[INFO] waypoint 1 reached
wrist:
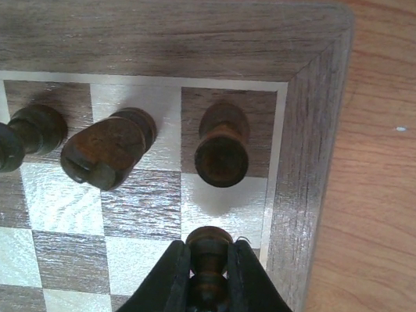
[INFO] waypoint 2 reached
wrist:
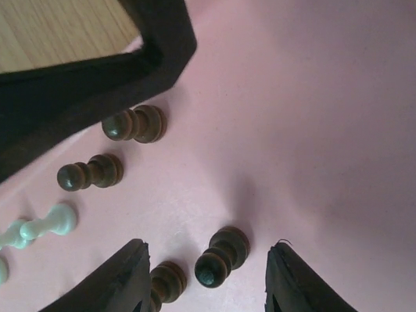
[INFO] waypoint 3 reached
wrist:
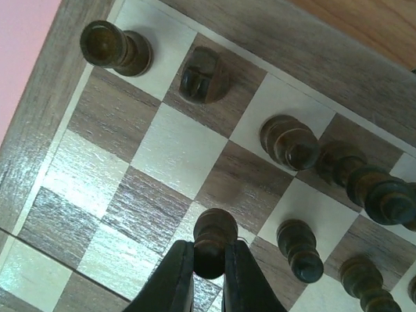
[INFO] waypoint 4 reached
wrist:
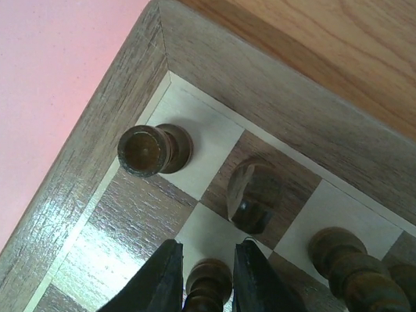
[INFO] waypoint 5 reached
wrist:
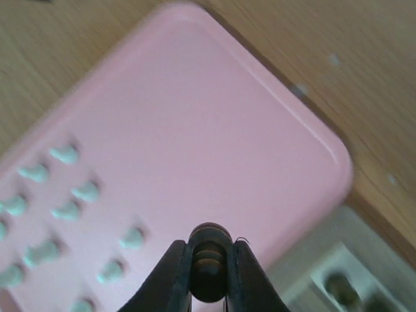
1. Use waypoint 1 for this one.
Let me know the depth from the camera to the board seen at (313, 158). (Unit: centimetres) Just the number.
10.4
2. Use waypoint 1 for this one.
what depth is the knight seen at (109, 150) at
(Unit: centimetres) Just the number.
7.5
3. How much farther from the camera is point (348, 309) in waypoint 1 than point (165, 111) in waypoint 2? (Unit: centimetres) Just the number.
3.0
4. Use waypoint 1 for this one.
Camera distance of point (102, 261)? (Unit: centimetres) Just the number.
12.7
